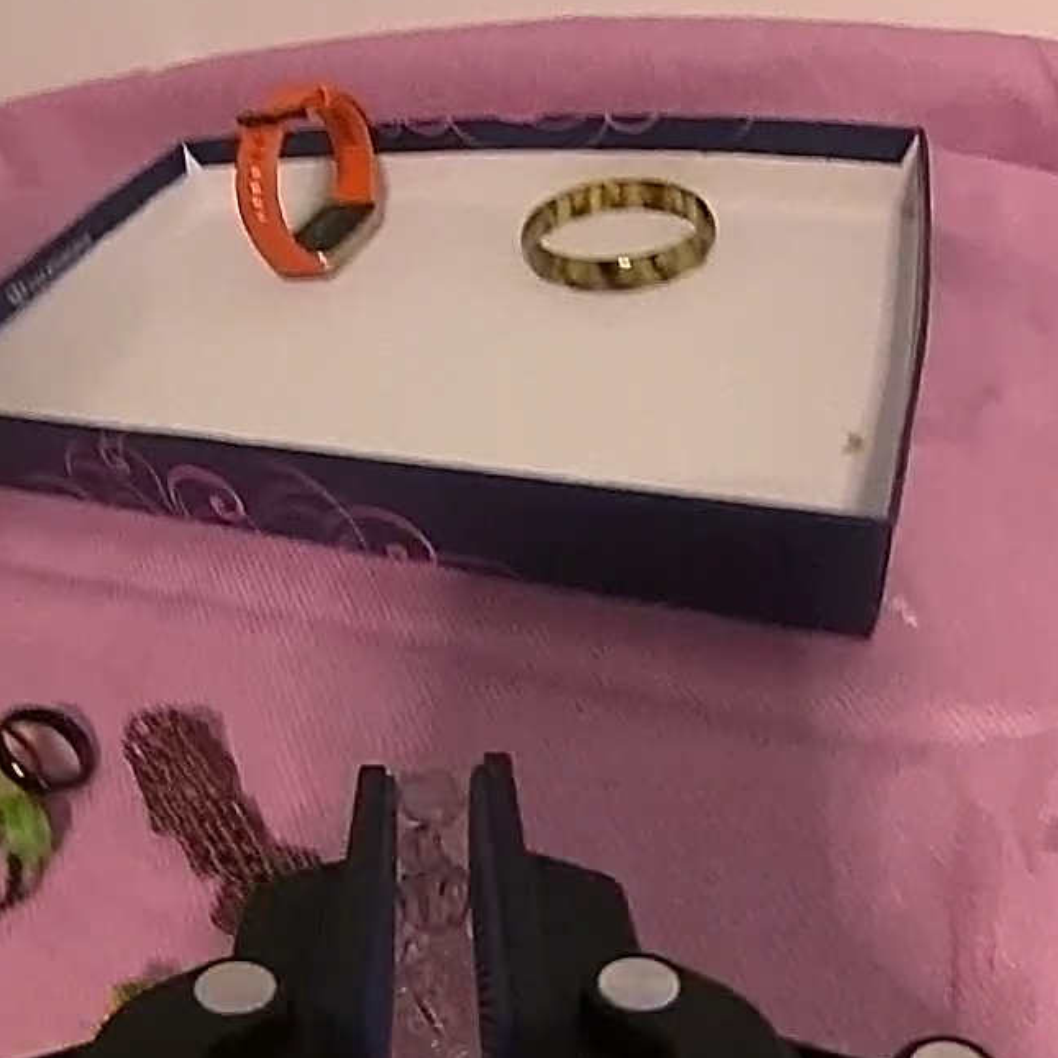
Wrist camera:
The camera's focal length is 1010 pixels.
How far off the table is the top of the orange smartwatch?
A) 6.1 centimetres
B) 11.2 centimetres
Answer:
A
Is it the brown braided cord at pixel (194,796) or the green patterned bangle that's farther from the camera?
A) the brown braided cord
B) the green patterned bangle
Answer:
B
